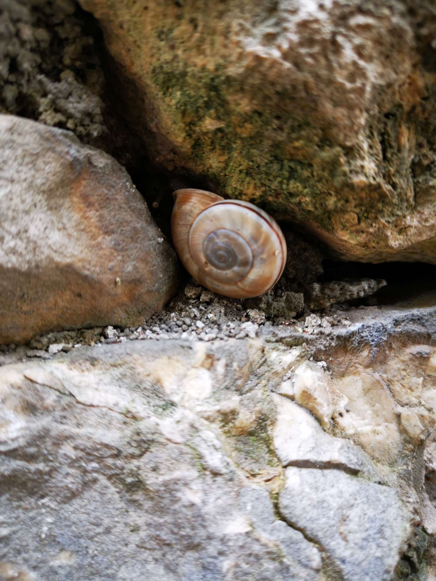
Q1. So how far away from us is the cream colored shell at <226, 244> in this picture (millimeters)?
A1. approx. 78 mm

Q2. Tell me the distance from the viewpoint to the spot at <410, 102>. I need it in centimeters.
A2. approx. 6.5 cm

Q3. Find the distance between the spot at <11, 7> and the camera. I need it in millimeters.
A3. approx. 67 mm

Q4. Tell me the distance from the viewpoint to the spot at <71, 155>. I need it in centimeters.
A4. approx. 7.1 cm

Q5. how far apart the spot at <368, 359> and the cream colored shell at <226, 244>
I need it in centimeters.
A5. approx. 3.3 cm

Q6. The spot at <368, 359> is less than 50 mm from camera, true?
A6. no

